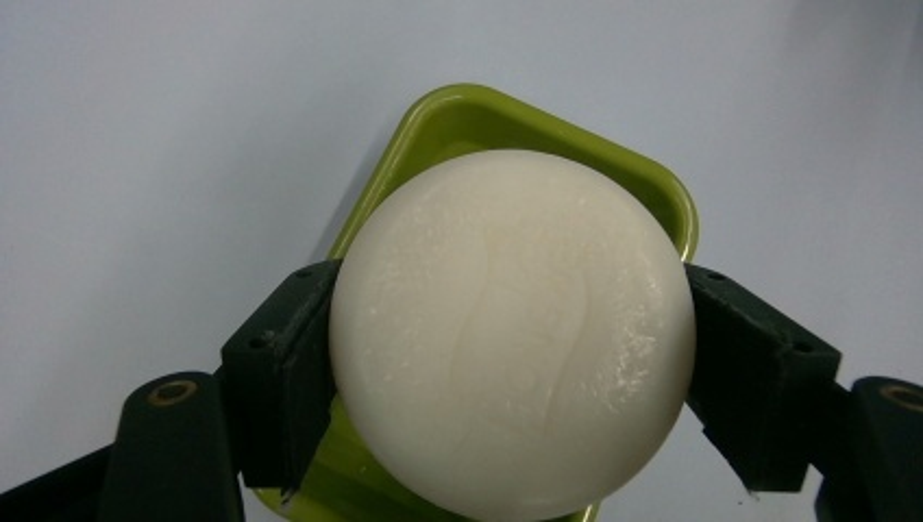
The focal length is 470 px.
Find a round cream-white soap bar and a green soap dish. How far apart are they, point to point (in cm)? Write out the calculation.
Round cream-white soap bar: pixel (514, 320), depth ≈ 7.3 cm
Green soap dish: pixel (466, 120), depth ≈ 15.4 cm
Offset across the image ≈ 5.6 cm
Depth offset = 15.4 - 7.3 = 8.1 cm
Total distance = √(offset across the image² + depth offset²) = √(5.6² + 8.1²) = 9.8 cm
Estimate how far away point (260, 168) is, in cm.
17.4
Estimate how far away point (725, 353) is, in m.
0.078
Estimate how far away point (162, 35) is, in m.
0.184
